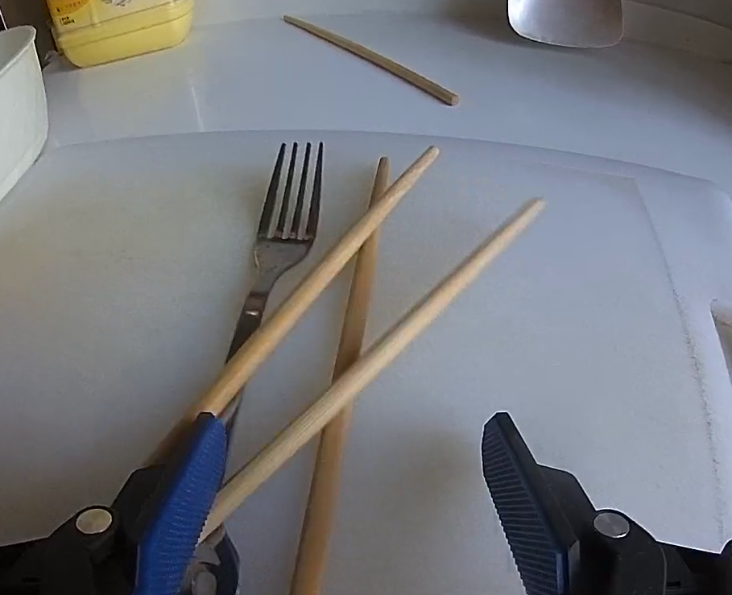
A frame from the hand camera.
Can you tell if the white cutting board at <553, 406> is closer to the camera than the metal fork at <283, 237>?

yes

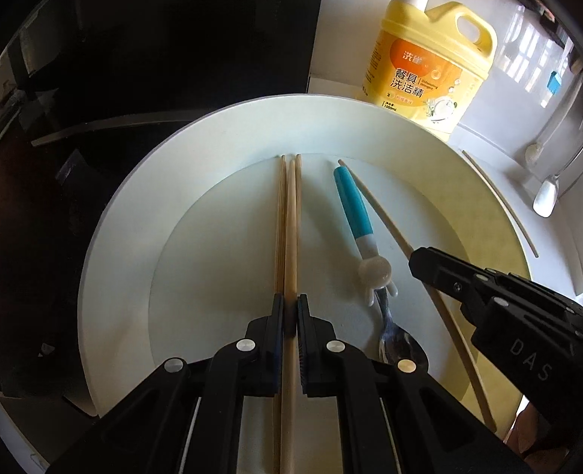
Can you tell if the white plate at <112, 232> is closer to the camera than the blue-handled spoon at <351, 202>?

yes

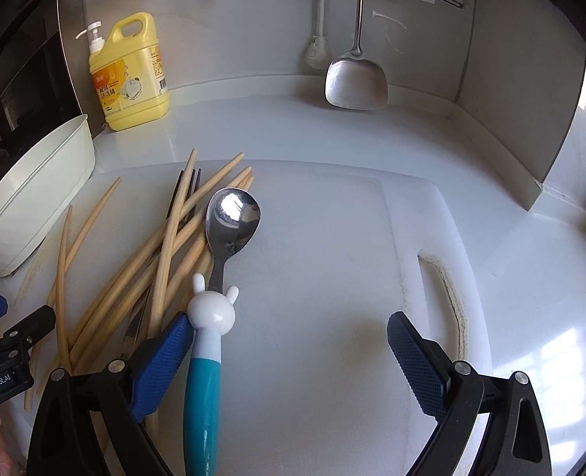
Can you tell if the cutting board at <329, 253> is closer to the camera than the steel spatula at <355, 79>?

yes

